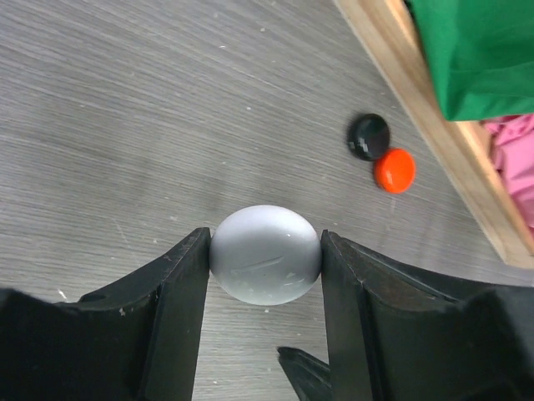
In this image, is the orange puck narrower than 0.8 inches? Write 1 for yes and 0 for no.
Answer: 0
